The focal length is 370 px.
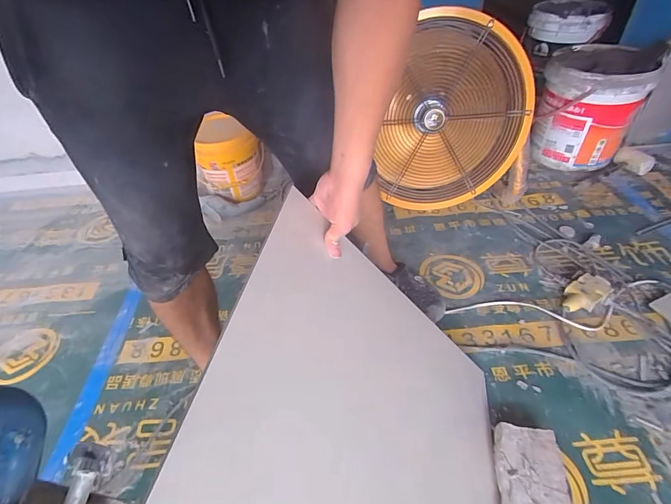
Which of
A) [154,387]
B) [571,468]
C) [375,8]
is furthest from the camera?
[154,387]

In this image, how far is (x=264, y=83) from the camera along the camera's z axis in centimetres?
50.4

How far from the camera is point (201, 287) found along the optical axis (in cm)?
61.8

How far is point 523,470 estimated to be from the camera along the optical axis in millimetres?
664

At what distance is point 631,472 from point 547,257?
0.516 m

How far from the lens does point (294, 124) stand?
0.565 m

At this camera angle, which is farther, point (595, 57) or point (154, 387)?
point (595, 57)

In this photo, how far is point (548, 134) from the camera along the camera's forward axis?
126.1 cm

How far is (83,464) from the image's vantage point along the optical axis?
234 millimetres

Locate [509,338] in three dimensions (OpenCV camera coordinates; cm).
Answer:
(40.8, 20.2, 88.5)

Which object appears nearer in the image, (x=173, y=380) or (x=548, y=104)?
(x=173, y=380)

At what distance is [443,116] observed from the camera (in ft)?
3.289

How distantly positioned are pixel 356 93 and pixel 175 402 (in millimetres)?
752

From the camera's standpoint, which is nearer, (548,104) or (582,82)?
(582,82)

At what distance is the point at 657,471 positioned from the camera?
68.9 centimetres

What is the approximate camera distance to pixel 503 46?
91.7cm

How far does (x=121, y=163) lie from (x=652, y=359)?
3.530 feet

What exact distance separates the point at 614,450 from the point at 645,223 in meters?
0.679

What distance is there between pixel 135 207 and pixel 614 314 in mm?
1024

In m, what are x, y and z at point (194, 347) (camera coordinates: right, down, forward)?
(-0.258, 0.173, 0.670)

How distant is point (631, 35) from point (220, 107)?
134.1 centimetres

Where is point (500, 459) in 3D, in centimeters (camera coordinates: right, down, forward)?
(29.2, 36.6, 67.5)

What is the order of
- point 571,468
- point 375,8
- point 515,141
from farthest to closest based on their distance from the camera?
1. point 515,141
2. point 571,468
3. point 375,8
